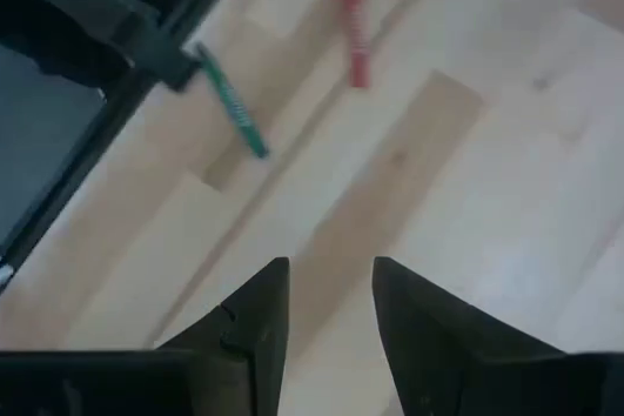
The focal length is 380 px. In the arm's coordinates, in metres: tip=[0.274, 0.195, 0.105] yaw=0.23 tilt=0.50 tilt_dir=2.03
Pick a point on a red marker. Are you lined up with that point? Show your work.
Red marker: at (359, 64)
Spot straight below the gripper: (337, 264)
Offset right in the picture ~ 0.015 m
Offset up in the picture ~ 0.122 m
Picture right, in the arm's axes = (cos(yaw), sin(yaw)) = (cos(0.23), sin(0.23)) = (0.974, 0.228)
Picture up, in the arm's axes = (-sin(yaw), cos(yaw)) = (-0.228, 0.974)
Move = offset right * picture right + offset up * picture up = 0.015 * (0.974, 0.228) + 0.122 * (-0.228, 0.974) = (-0.013, 0.122) m
Goal = tip + move = (0.274, 0.195) + (-0.013, 0.122) = (0.261, 0.317) m
Distance to move = sqrt((-0.013)**2 + 0.122**2) = 0.123 m
Lined up (within 0.02 m)? 0.123 >= 0.02, so no
